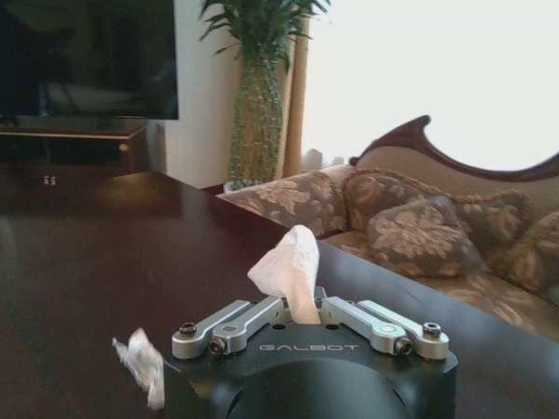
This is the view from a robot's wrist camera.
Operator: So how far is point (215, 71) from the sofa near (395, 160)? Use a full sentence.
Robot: Going straight from point (215, 71) to the sofa near (395, 160) covers 169 centimeters.
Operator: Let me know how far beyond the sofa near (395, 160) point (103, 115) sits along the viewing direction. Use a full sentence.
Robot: From the viewpoint, point (103, 115) is farther than the sofa near (395, 160) by approximately 54 centimeters.
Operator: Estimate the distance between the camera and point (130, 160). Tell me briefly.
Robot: The scene depth at point (130, 160) is 229 centimeters.
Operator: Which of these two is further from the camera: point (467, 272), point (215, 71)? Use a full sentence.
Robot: Seen from the camera, of point (467, 272) and point (215, 71) the further one is point (215, 71).
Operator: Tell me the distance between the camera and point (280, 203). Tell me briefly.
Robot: The scene depth at point (280, 203) is 139 centimeters.
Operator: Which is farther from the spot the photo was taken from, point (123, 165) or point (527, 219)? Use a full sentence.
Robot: Of point (123, 165) and point (527, 219), the one sitting further away is point (123, 165).
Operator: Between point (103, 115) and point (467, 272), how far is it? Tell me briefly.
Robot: The 3D distance between point (467, 272) and point (103, 115) comes to 214 centimeters.
